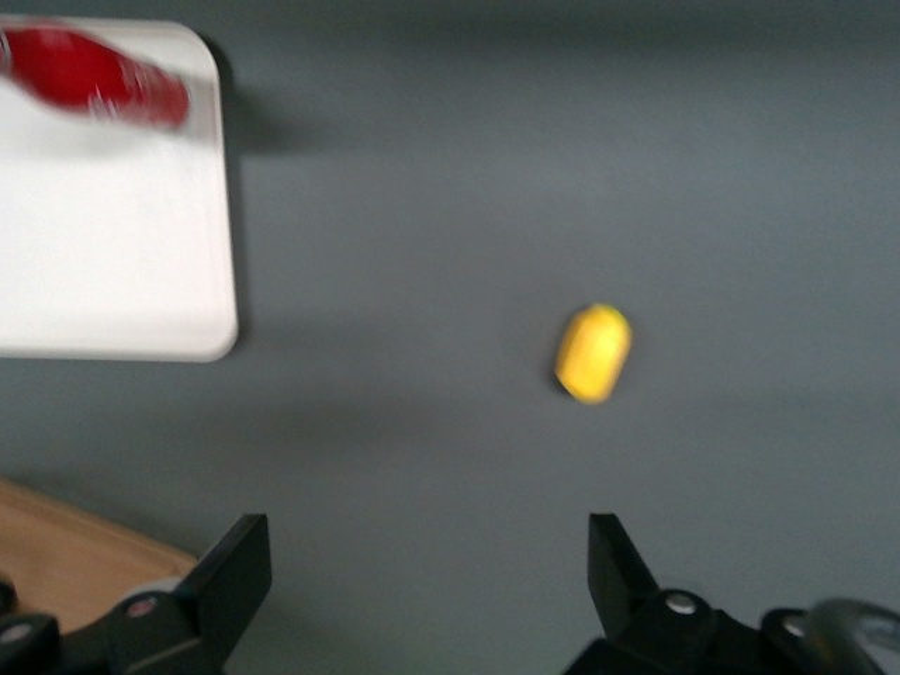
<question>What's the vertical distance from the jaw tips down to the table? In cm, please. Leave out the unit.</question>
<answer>32.8</answer>
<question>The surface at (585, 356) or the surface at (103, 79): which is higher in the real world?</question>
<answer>surface at (103, 79)</answer>
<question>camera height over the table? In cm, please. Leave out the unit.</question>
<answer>46.6</answer>
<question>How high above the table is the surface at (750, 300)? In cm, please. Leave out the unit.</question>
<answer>0.0</answer>
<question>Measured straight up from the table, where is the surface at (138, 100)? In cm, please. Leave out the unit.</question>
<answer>7.7</answer>
